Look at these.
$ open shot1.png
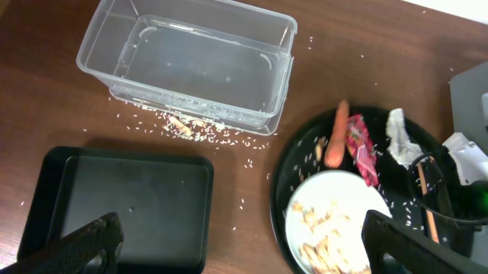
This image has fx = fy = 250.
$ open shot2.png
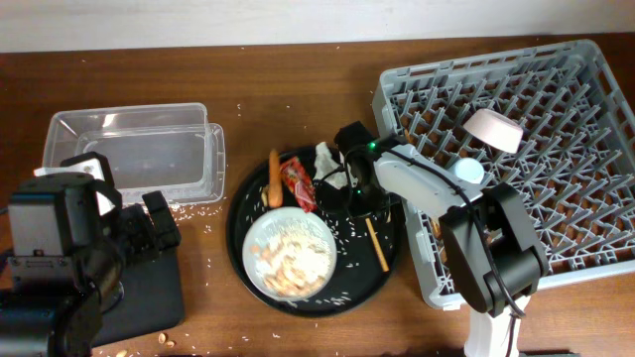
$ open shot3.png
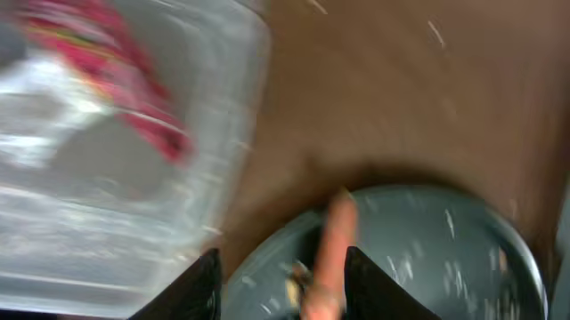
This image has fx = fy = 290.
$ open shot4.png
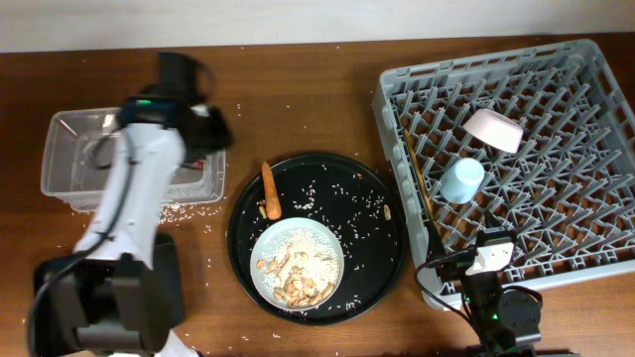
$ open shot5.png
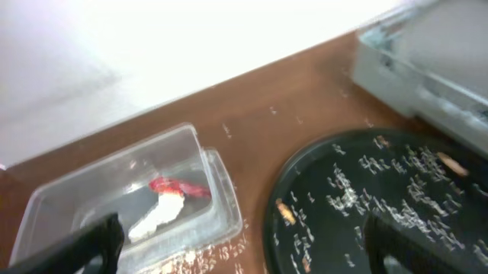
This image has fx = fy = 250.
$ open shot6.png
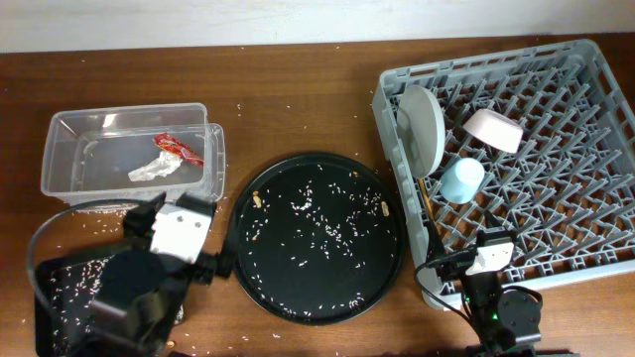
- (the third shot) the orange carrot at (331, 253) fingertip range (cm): 15
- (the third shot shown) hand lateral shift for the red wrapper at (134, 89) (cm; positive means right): -11
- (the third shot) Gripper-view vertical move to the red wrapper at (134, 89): up
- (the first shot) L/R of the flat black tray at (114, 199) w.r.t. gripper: left
